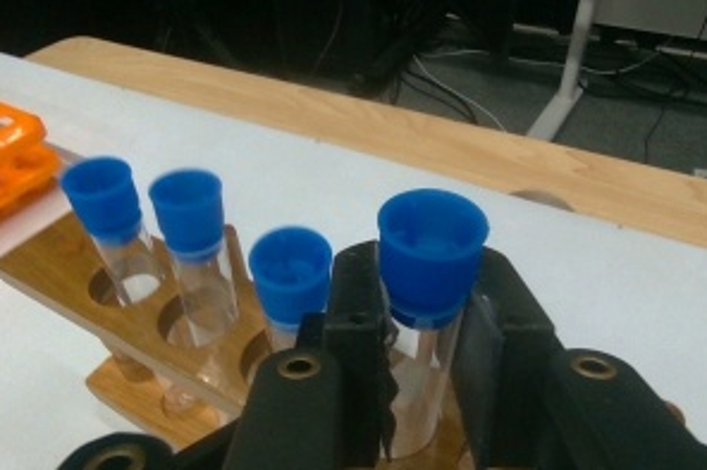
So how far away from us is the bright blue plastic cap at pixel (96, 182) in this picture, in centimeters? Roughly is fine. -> around 13 cm
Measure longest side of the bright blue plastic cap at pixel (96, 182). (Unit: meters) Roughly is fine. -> around 0.02 m
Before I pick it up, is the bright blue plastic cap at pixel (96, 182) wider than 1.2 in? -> no
